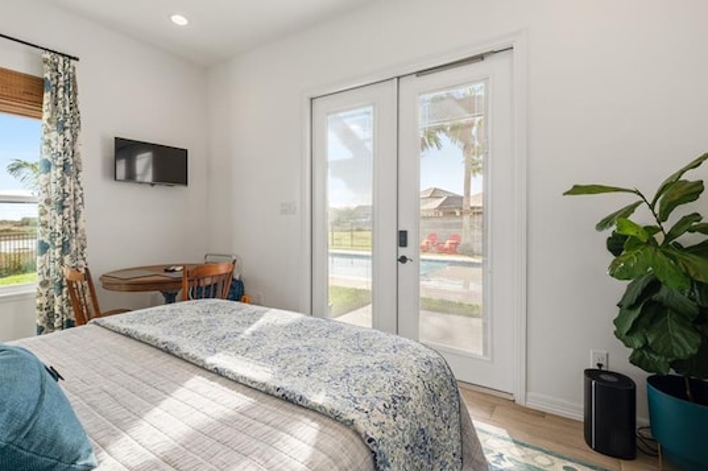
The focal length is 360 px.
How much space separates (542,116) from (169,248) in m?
3.52

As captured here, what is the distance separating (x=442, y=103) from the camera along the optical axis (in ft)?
8.37

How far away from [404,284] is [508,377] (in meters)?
0.92

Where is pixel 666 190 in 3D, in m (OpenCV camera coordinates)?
(1.40, -0.21, 1.60)

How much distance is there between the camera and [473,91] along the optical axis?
242cm

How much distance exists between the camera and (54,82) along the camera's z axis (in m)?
2.74

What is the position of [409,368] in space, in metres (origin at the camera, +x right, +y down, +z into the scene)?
(0.19, 0.44, 1.22)

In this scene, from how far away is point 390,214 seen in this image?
9.13ft

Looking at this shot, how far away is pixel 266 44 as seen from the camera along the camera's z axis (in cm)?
342

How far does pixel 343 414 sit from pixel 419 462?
0.33 m

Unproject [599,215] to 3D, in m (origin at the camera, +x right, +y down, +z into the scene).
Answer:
(1.38, -0.12, 2.01)

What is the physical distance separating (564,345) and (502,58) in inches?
72.1

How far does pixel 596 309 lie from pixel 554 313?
0.70 ft

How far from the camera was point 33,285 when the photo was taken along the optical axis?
2830 millimetres

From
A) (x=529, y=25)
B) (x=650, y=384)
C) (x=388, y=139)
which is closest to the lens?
(x=650, y=384)

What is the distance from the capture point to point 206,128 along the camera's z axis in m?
3.98

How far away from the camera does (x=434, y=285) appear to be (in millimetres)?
2643

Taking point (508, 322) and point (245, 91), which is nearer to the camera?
point (508, 322)

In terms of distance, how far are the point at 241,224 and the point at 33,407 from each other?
306 cm

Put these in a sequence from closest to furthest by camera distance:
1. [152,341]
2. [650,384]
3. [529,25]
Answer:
[152,341]
[650,384]
[529,25]

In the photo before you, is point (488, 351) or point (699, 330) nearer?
point (699, 330)

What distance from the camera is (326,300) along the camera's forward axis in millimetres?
3205

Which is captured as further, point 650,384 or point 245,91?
point 245,91
